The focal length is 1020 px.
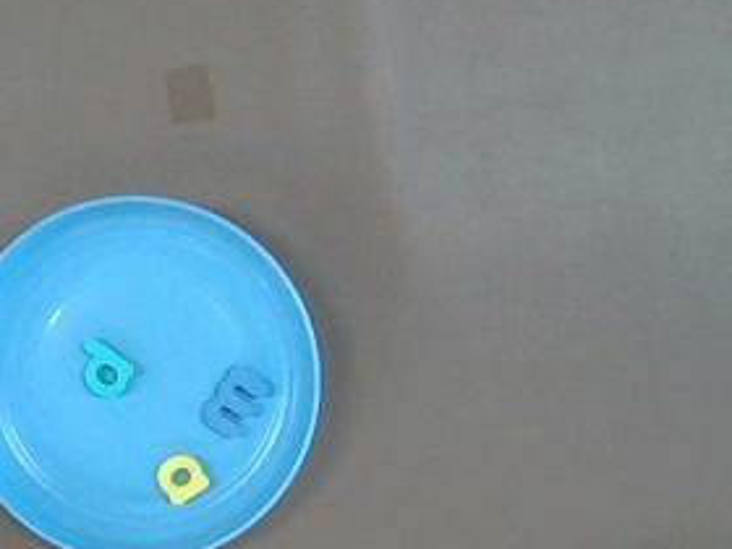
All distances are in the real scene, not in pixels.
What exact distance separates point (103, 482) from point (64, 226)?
5.61 inches

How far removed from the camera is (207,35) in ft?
1.812

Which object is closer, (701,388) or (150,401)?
(150,401)

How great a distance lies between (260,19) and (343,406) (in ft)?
0.702

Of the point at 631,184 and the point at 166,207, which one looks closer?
the point at 166,207

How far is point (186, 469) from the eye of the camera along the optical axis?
0.542m

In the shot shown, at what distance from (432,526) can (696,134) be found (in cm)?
25.4

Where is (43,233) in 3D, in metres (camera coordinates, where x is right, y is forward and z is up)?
(-0.171, 0.524, 0.022)

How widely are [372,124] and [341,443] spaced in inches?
6.87

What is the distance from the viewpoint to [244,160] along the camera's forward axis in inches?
21.84

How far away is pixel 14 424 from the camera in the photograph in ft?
1.745

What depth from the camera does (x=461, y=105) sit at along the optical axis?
567 mm

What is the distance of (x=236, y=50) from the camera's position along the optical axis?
554 millimetres

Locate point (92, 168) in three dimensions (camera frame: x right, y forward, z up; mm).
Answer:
(-149, 546, 58)

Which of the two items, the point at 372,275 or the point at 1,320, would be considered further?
the point at 372,275

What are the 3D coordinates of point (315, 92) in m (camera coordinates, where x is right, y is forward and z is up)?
(-0.029, 0.559, 0.097)

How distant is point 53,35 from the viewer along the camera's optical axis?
21.40 inches

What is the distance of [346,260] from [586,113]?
0.490 feet

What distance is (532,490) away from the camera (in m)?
0.572

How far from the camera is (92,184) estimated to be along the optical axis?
546mm

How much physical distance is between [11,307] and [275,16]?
0.211m
